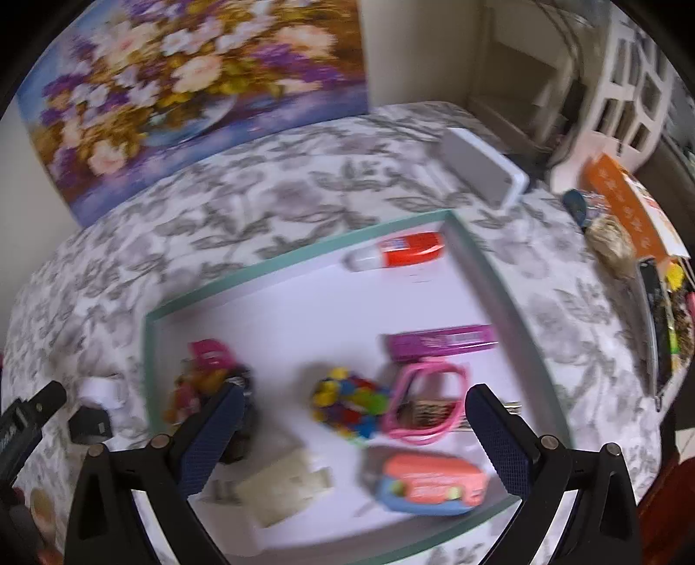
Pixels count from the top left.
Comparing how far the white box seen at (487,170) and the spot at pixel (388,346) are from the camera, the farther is the white box seen at (487,170).
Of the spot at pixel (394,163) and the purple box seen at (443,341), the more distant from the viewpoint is the spot at pixel (394,163).
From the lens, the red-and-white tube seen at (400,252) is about 0.207 m away.
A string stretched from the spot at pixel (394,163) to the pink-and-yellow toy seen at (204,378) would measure 0.297 m.
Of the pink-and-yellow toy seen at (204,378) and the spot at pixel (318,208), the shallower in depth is the pink-and-yellow toy seen at (204,378).
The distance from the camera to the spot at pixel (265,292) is 0.218 m.
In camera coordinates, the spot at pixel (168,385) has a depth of 0.186 m.
